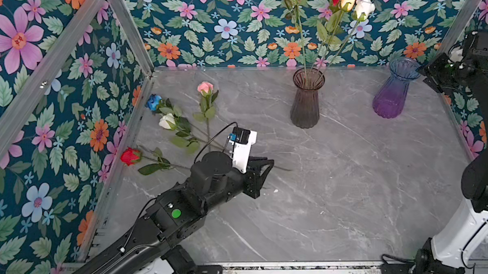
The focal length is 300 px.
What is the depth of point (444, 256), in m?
0.627
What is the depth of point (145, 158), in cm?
96.5
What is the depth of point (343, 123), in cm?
105.6
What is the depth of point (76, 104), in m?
0.840
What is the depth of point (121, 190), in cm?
91.2
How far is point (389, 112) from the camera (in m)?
1.052
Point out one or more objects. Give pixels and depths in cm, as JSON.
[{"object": "small pink rose stem", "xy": [207, 112], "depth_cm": 106.6}, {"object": "blue rose stem", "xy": [154, 103], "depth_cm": 105.9}]
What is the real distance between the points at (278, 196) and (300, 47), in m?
0.583
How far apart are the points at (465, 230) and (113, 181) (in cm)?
98.1
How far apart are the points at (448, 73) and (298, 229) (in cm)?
57.5
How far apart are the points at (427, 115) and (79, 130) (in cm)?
113.6
